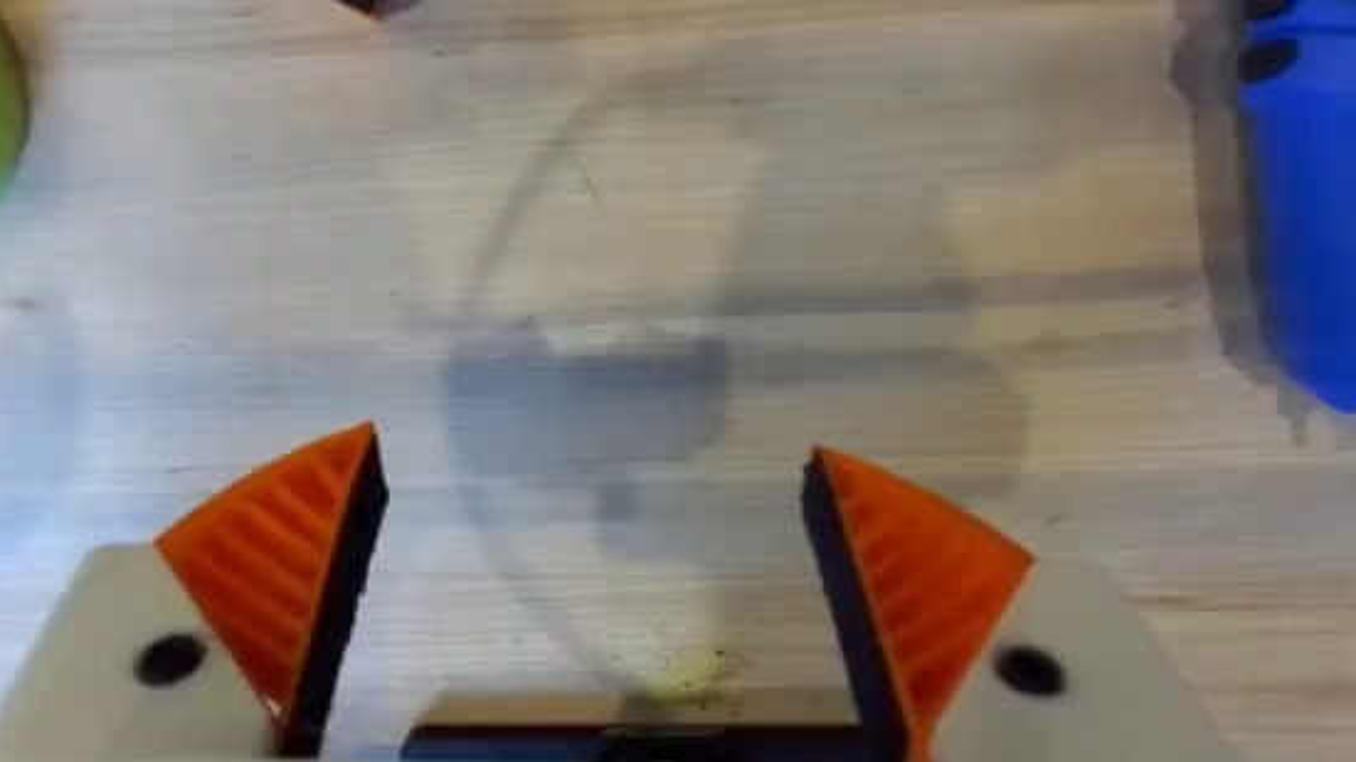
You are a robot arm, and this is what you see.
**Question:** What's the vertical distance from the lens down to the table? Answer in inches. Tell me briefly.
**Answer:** It's 11.9 in up.

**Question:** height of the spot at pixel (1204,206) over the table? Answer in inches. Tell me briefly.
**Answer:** Its height is 0.0 in.

